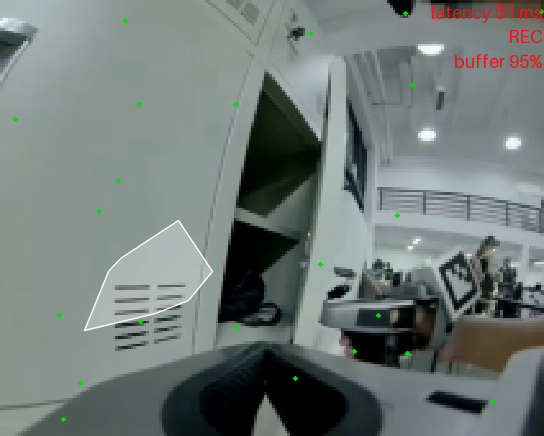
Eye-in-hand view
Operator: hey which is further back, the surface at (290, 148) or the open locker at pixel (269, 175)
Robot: the open locker at pixel (269, 175)
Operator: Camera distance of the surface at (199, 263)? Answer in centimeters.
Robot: 18 cm
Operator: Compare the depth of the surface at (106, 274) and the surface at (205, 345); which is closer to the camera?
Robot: the surface at (106, 274)
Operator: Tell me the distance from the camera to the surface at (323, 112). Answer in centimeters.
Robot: 45 cm
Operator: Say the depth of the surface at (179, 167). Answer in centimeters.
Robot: 16 cm
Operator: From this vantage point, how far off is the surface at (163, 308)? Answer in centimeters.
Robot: 14 cm
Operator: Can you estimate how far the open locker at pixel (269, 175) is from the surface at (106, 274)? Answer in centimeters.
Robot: 53 cm
